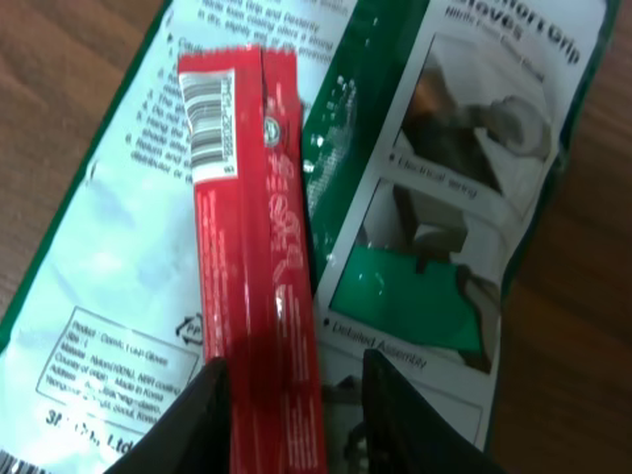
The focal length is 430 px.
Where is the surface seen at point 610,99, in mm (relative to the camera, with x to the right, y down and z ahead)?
(102, -48, 155)

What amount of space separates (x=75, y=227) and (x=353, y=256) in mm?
74

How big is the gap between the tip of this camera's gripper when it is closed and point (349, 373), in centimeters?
2.3

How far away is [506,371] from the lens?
0.135 metres

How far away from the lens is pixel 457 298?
0.119 m

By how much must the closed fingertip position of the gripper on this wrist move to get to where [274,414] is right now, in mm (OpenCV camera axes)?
(-3, 7, 5)

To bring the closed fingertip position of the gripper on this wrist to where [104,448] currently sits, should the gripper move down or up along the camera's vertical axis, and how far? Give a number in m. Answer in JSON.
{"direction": "down", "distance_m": 0.018}

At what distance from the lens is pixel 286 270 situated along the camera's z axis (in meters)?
0.104

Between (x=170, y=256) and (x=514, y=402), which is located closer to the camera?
(x=170, y=256)

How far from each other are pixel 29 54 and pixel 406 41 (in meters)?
0.111

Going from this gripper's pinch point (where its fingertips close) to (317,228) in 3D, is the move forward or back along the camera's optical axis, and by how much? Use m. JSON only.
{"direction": "forward", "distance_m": 0.020}

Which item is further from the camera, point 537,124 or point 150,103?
point 537,124

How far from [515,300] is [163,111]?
120 mm

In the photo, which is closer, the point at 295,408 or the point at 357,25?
the point at 295,408

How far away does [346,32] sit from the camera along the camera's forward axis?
12.5 cm

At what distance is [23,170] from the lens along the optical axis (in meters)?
0.114

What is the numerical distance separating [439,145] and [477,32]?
1.66 inches

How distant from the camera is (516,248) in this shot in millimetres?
135

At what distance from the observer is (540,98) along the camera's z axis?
140 millimetres

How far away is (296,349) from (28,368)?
0.067 m

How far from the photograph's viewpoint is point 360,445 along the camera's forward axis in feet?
0.365

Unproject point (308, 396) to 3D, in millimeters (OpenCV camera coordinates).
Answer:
(-2, 38, 102)

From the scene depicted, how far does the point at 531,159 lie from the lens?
5.29 inches

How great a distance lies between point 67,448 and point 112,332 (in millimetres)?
29

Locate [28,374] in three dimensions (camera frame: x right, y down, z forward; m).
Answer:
(-0.071, 0.034, 0.100)
